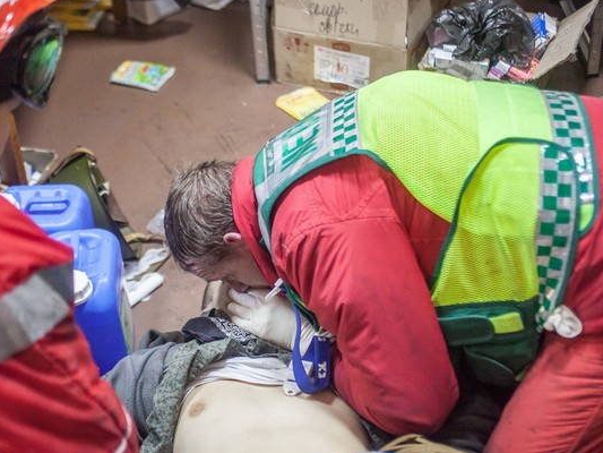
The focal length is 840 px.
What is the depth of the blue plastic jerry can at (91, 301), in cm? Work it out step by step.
Edges: (72, 230), (113, 368)
Physical size ≈ 32.0 cm
Apparent size = √((113 - 72)² + (368 - 230)²) = 144 px
Distance from the camera = focal length × physical size / apparent size = 840 × 32.0 / 144 = 186.7 cm
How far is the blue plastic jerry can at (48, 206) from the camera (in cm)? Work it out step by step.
Edges: (8, 199), (87, 195)
Physical size ≈ 19.6 cm
Apparent size = √((87 - 8)² + (199 - 195)²) = 79 px
Distance from the camera = focal length × physical size / apparent size = 840 × 19.6 / 79 = 208.4 cm
